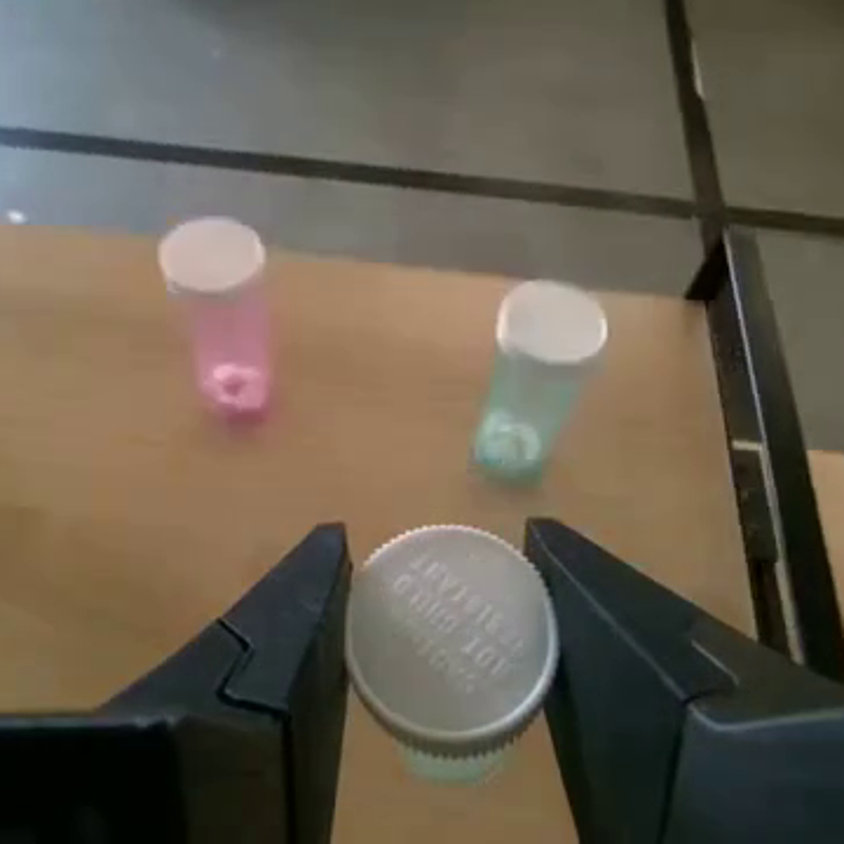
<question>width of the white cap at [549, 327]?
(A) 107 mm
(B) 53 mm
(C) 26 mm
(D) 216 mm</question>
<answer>(C)</answer>
